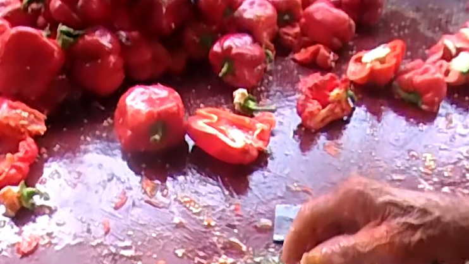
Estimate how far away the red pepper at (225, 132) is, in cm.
67.6
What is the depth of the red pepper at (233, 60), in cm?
81.9
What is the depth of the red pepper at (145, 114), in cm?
67.6
